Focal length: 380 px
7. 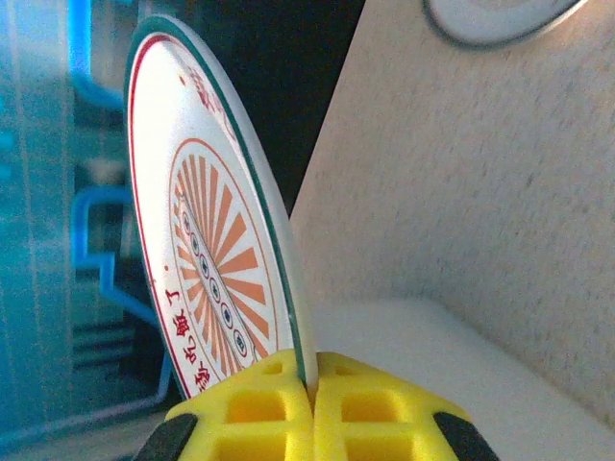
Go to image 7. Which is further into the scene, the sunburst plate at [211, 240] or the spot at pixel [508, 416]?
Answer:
The spot at pixel [508, 416].
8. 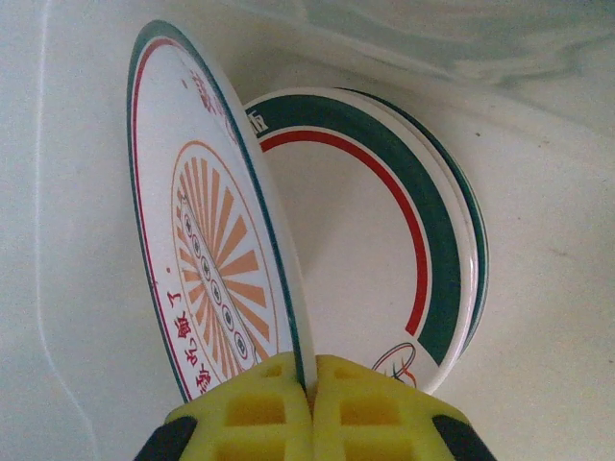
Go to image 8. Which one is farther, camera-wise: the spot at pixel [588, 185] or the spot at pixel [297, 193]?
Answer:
The spot at pixel [297, 193].
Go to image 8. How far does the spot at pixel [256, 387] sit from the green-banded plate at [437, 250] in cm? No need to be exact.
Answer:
11 centimeters.
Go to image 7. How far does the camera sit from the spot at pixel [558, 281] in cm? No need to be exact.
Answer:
27 centimeters.
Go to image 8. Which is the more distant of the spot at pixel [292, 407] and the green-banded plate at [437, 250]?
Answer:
The green-banded plate at [437, 250].
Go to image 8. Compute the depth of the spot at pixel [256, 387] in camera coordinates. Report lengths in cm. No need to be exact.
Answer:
7 centimeters.
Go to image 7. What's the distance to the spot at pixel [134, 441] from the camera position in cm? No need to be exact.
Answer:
73 centimeters.
